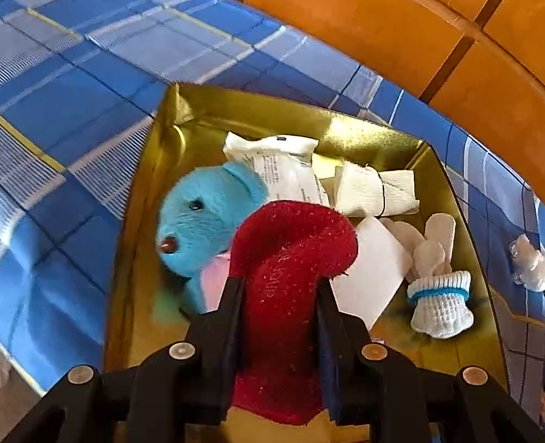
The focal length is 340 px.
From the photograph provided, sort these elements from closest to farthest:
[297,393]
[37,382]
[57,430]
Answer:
[57,430]
[297,393]
[37,382]

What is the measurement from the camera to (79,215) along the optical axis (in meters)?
0.215

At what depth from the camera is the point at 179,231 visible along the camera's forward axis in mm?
171

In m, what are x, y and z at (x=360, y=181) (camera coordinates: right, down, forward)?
(0.074, -0.033, 0.274)

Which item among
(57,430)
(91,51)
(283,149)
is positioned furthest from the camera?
(91,51)

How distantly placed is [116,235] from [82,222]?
0.027m

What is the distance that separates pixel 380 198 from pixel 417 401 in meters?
0.250

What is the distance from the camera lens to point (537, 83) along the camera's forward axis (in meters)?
0.374

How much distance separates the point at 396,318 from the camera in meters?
0.252

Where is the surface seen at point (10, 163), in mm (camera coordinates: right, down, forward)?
(-215, -43, 211)

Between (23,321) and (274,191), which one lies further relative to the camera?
(274,191)

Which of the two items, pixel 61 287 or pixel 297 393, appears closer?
pixel 297 393

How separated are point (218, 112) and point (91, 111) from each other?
12.4 cm

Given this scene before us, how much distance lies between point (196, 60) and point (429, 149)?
0.942ft

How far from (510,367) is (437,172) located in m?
0.227

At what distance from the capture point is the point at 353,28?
47.4cm

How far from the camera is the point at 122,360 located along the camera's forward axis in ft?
0.564

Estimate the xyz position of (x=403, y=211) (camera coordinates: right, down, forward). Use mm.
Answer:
(125, -8, 304)

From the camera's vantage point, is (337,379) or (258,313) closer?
(337,379)

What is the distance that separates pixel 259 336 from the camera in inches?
3.91

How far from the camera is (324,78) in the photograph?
424 millimetres

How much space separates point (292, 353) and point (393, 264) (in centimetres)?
18.0

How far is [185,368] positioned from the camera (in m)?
0.071
